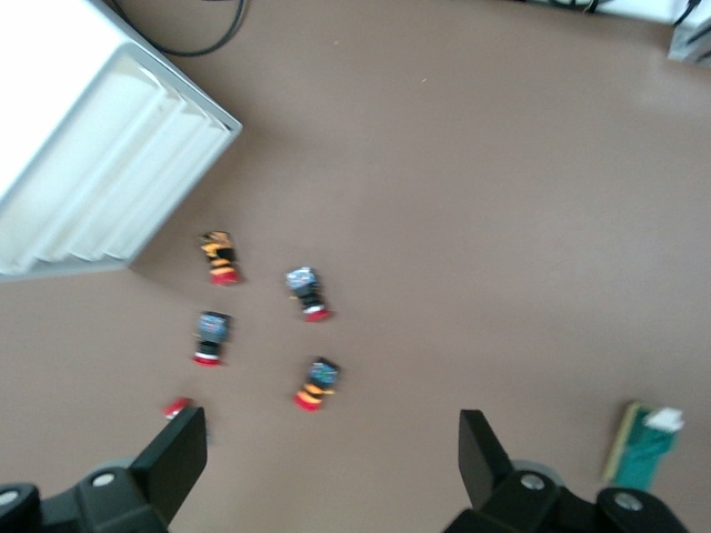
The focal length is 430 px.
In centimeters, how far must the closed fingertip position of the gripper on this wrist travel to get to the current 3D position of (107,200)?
46.2

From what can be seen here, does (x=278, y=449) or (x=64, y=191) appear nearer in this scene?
(x=64, y=191)

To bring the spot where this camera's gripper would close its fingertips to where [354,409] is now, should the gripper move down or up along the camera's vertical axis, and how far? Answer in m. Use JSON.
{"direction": "down", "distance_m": 0.148}

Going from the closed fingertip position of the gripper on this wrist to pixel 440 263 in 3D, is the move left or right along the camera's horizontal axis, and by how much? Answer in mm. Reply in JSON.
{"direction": "right", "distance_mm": 130}

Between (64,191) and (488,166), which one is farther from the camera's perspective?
(488,166)

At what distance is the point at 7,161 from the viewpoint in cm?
37.0

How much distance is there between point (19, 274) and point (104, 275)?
21.3 centimetres

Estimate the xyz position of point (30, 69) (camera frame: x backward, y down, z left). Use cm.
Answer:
(-36.3, -17.2, 27.9)

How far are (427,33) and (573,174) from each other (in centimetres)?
29.1

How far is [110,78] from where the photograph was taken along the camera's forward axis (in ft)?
1.24

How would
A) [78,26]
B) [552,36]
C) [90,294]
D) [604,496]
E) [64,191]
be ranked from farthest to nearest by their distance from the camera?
1. [90,294]
2. [552,36]
3. [64,191]
4. [78,26]
5. [604,496]

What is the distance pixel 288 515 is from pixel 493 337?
1.401 ft

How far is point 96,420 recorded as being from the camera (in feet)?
2.25

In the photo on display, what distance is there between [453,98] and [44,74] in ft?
1.58

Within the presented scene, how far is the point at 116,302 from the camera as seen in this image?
67.0 cm

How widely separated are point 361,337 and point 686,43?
60.4 centimetres

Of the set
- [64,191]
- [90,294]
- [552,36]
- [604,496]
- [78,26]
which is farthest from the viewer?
[90,294]

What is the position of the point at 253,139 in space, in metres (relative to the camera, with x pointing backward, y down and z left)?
(-0.638, -0.196, 0.156)

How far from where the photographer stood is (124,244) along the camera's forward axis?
61.8 centimetres

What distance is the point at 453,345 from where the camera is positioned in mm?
640

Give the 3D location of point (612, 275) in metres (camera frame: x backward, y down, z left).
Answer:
(-0.619, 0.007, -0.367)

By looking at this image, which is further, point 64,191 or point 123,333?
point 123,333

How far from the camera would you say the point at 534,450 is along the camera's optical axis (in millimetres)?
643

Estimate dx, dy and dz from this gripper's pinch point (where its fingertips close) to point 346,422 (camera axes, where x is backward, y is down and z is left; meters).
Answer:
(-0.495, 0.170, 0.009)

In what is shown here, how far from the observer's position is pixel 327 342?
65.2 centimetres

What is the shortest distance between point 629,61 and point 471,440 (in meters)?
0.67

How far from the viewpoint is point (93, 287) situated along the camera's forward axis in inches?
26.42
